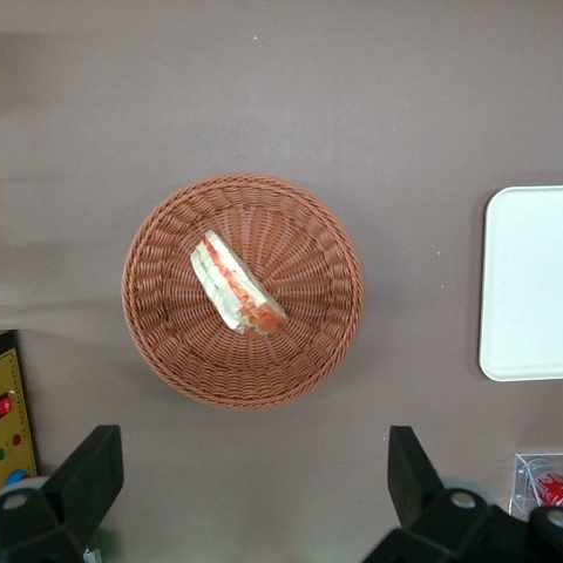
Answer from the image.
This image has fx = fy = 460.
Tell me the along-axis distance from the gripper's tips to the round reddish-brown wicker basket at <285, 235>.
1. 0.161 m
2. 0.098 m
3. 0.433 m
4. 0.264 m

3.

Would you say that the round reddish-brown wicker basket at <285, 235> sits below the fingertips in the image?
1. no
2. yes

1.

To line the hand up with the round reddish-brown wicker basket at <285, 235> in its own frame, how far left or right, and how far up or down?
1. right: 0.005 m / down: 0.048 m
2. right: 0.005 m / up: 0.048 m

2.

